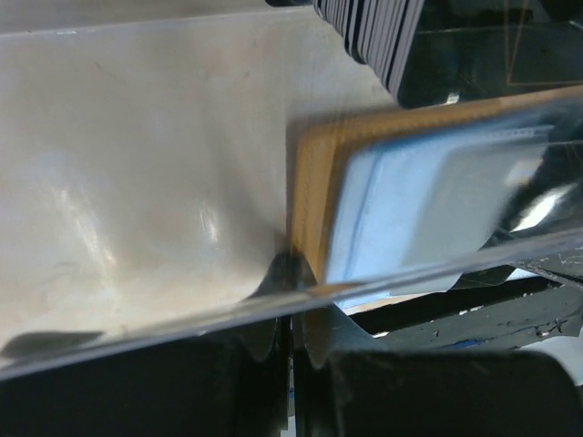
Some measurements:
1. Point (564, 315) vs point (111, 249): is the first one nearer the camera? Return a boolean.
False
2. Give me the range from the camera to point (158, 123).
0.091 metres
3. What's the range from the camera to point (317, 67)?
0.092 metres
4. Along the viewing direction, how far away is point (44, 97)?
0.079 metres
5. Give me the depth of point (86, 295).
0.135 metres
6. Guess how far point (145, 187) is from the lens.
0.105 metres
